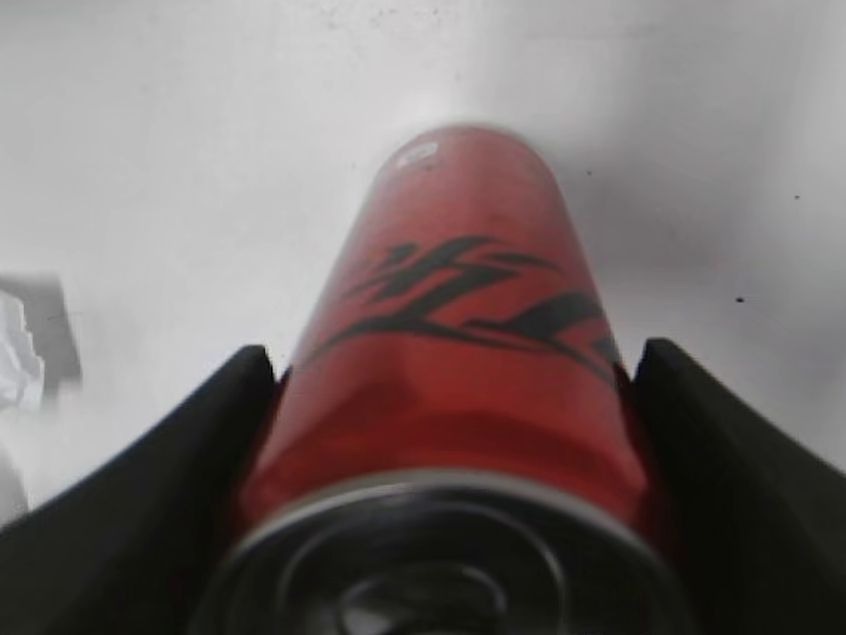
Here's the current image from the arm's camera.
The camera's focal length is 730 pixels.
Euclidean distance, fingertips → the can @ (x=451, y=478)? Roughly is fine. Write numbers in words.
Six centimetres
